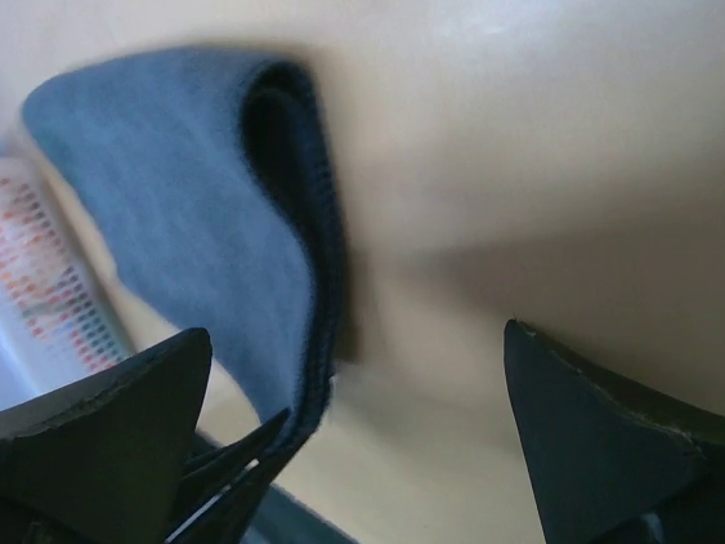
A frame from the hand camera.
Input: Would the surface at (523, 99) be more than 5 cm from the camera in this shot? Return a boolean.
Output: True
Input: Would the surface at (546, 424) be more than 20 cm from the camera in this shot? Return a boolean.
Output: False
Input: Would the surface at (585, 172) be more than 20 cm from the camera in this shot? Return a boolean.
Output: False
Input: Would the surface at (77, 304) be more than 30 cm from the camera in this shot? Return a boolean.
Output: True
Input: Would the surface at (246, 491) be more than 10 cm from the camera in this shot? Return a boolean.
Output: True
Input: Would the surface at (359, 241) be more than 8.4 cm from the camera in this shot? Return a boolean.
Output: True
